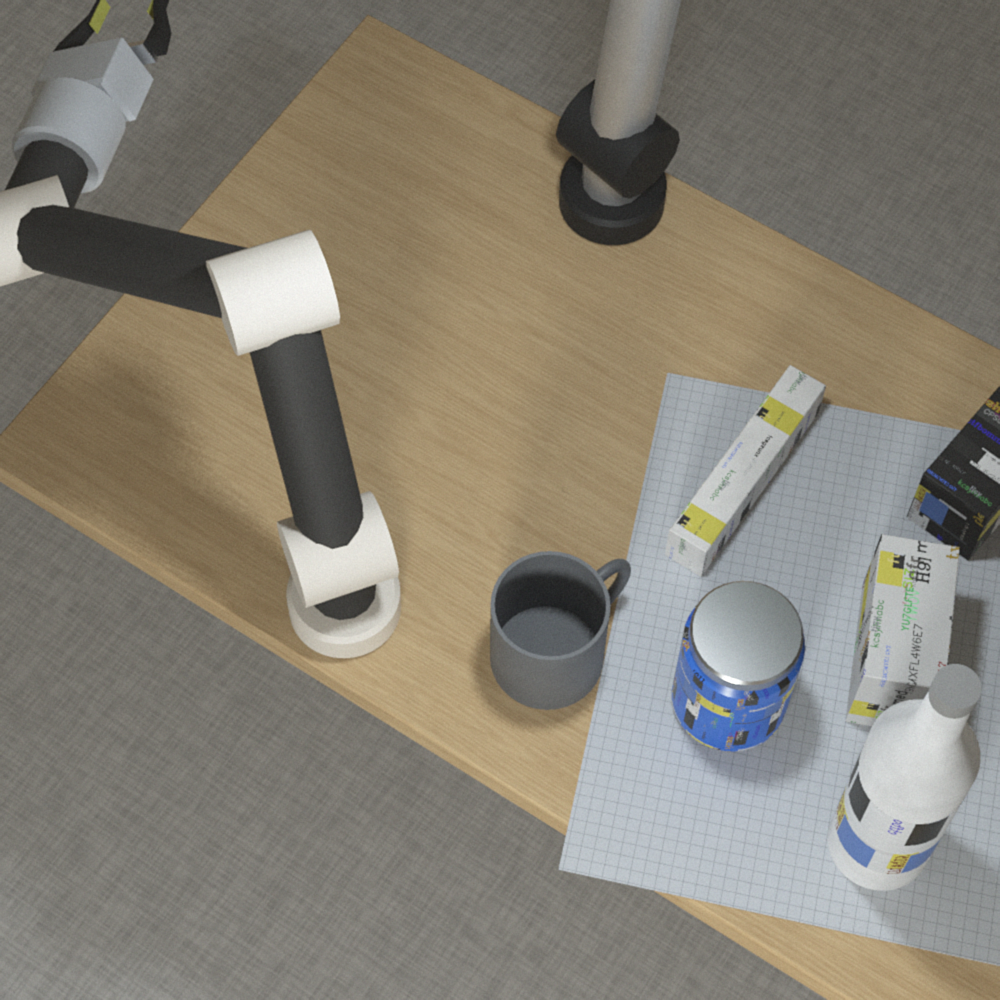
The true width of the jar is 0.3 ft.
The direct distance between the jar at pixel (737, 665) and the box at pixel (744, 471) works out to 0.7 ft.
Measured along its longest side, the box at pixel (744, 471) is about 0.6 ft.
